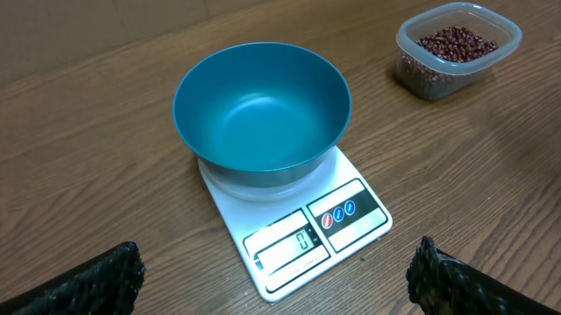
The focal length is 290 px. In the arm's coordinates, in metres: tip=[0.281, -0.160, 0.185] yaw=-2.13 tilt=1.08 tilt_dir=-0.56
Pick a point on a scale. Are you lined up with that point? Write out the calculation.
Scale: at (301, 223)
Going straight down, the gripper lands: below the picture
Error right in the picture ≈ 0.022 m
Error up in the picture ≈ 0.086 m
Picture right, in the arm's axes = (cos(yaw), sin(yaw)) = (cos(-2.13), sin(-2.13)) = (-0.531, -0.848)
Picture up, in the arm's axes = (-sin(yaw), cos(yaw)) = (0.848, -0.531)
Move = error right × picture right + error up × picture up = 0.022 × (-0.531, -0.848) + 0.086 × (0.848, -0.531) = (0.061, -0.064) m
New position = tip + move = (0.281, -0.160) + (0.061, -0.064) = (0.342, -0.224) m
Distance to move = √(0.061² + (-0.064)²) = 0.088 m
Lined up (within 0.02 m)? 0.088 ≥ 0.02, so no
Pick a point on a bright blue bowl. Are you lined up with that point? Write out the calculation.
Bright blue bowl: at (264, 101)
Going straight down, the gripper lands: below the picture
Error right in the picture ≈ -0.020 m
Error up in the picture ≈ 0.232 m
Picture right, in the arm's axes = (cos(yaw), sin(yaw)) = (cos(-2.13), sin(-2.13)) = (-0.531, -0.848)
Picture up, in the arm's axes = (-sin(yaw), cos(yaw)) = (0.848, -0.531)
Move = error right × picture right + error up × picture up = -0.020 × (-0.531, -0.848) + 0.232 × (0.848, -0.531) = (0.207, -0.106) m
New position = tip + move = (0.281, -0.160) + (0.207, -0.106) = (0.488, -0.266) m
Distance to move = √(0.207² + (-0.106)²) = 0.233 m
Lined up (within 0.02 m)? 0.233 ≥ 0.02, so no
